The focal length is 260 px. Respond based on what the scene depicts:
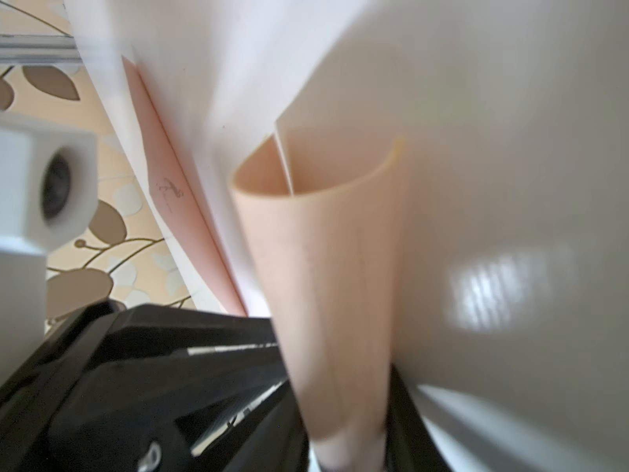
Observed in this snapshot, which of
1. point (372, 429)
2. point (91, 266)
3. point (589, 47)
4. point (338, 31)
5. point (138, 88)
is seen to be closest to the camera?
point (589, 47)

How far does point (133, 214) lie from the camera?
0.662m

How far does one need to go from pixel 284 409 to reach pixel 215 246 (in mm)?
173

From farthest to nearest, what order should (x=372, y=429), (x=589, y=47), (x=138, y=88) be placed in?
(x=138, y=88), (x=372, y=429), (x=589, y=47)

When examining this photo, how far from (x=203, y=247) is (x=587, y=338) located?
0.745 ft

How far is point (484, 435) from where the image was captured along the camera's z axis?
0.064m

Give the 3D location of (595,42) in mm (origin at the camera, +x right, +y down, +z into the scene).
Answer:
(33, -21, 27)

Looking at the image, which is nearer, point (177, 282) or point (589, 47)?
point (589, 47)

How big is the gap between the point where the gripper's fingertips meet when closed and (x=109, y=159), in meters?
0.747

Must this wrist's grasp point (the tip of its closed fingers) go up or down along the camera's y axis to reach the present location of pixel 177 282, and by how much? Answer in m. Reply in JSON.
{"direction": "down", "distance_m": 0.058}

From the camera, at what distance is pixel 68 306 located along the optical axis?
602mm

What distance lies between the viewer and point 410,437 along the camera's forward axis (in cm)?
6.3

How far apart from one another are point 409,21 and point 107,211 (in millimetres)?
762

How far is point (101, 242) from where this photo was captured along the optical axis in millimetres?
634

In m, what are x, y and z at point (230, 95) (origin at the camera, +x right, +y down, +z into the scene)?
(-0.030, -0.048, 0.101)

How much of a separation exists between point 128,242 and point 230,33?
69.7cm

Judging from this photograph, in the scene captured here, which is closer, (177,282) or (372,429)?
(372,429)

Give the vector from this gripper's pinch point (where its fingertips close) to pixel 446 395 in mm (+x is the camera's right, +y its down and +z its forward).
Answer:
(25, -8, -25)

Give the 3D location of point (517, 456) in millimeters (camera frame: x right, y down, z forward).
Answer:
(48, 48, 58)

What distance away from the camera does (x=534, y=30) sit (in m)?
0.031

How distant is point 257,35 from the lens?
2.93 inches

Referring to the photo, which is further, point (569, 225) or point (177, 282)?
point (177, 282)

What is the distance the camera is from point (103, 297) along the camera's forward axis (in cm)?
63.0

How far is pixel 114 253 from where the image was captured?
64.2 cm

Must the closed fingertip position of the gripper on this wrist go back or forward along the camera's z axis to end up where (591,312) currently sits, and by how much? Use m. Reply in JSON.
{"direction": "back", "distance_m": 0.059}
